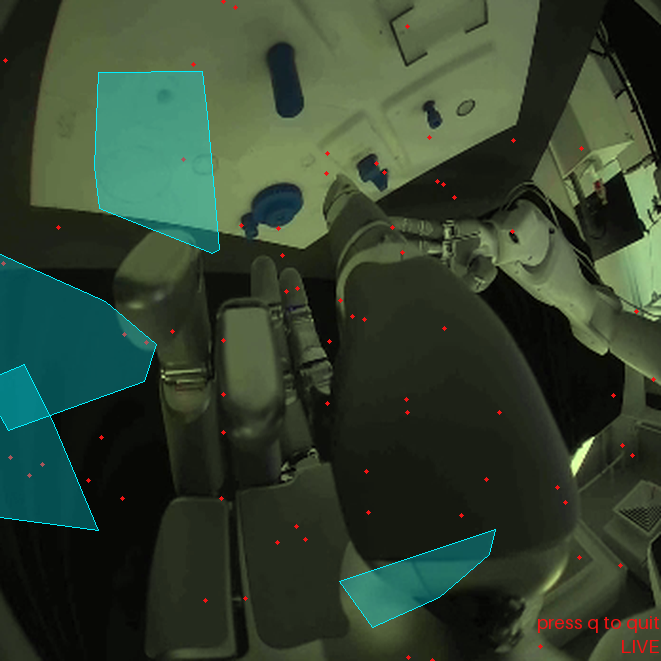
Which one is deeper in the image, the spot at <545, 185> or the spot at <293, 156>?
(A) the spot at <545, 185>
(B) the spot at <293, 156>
A
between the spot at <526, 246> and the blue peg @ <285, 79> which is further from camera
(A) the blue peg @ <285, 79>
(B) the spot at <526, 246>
B
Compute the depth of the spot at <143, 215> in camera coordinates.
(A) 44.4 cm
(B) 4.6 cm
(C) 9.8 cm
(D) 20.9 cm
D
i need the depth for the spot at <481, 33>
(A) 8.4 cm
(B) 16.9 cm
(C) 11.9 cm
C
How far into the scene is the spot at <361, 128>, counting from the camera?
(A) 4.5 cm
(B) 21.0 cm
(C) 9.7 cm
B
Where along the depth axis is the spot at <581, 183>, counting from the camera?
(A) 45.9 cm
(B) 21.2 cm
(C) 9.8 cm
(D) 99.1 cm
D
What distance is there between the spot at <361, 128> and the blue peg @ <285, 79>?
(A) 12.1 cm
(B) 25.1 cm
A
